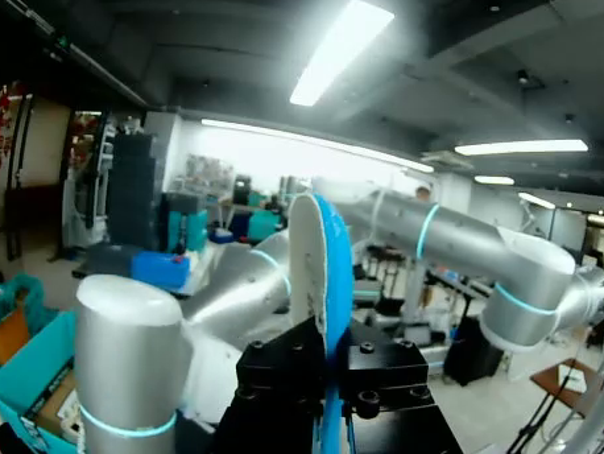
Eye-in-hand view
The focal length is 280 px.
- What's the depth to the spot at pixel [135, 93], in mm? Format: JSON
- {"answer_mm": 3652}
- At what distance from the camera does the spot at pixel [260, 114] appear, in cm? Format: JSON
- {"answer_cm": 457}
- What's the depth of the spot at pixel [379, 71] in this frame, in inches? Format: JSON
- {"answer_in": 113}
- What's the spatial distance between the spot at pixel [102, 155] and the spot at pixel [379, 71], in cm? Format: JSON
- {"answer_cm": 367}
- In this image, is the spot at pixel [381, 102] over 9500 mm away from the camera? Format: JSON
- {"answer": false}
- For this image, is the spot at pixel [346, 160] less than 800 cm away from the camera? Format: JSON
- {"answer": true}
